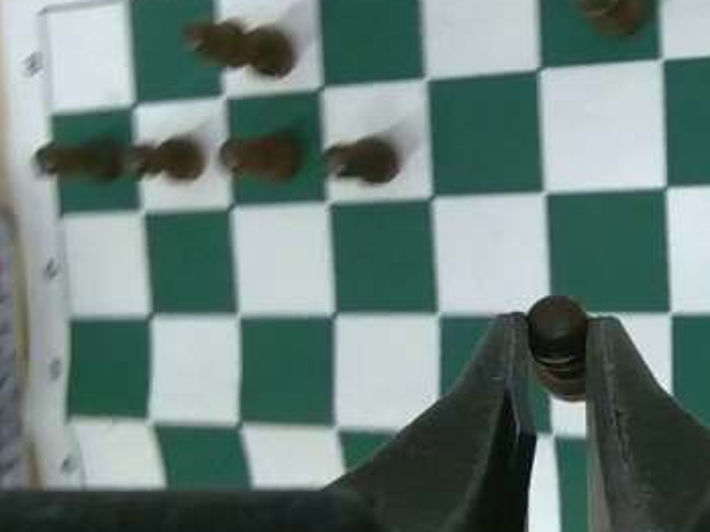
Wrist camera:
### Can you tell how far the surface at (525, 151) is from the camera? Say it as you would aloud.
twenty-six centimetres

### Okay, the surface at (68, 188) versus the surface at (402, 363): which one's closer to the camera?
the surface at (402, 363)

### Depth estimate for the surface at (243, 282), please. Say it as you would aloud.
thirty-two centimetres

### The surface at (639, 274) — depth? Say it as you would aloud.
twenty-five centimetres

### Is the surface at (504, 410) at less than 4.2 centimetres from the camera? (Y/N)
N

### Please report the distance between the lens and the surface at (396, 213). Say it as you would aloud.
twenty-nine centimetres

### How far is the surface at (396, 213) away from the surface at (402, 363)? Say it as you would aloud.
five centimetres

